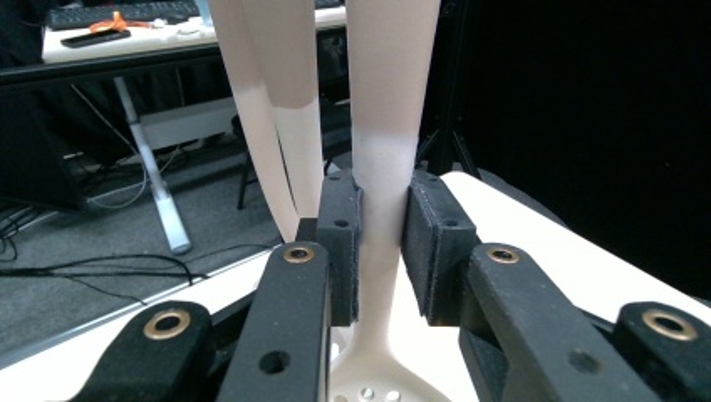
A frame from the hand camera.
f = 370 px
Can you tell how far the slotted spoon near 381,208 is from the camera?
A) 17.8 cm B) 10.0 cm C) 31.9 cm D) 5.6 cm
B
Which is more close to camera, the surface at 594,36 or the surface at 530,153?
A) the surface at 530,153 B) the surface at 594,36
B
I want to know how far the surface at 456,357 is from the camera.
A) 63.2 cm B) 35.2 cm
B
